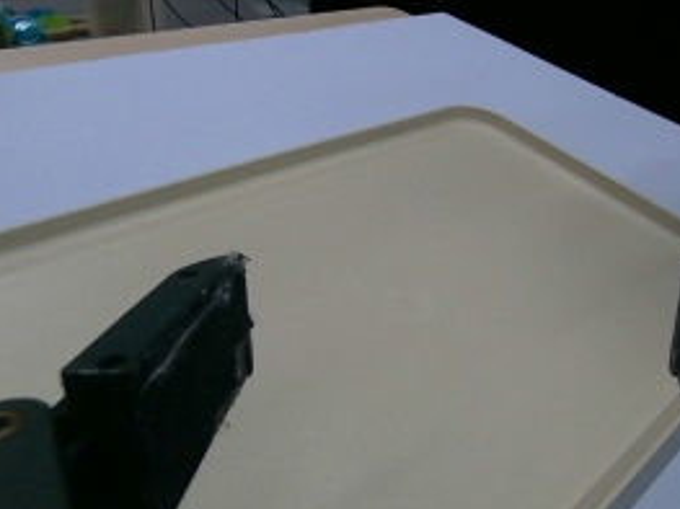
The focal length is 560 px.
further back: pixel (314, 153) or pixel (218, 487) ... pixel (314, 153)
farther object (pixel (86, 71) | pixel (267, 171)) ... pixel (86, 71)
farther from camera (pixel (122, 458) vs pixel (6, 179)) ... pixel (6, 179)
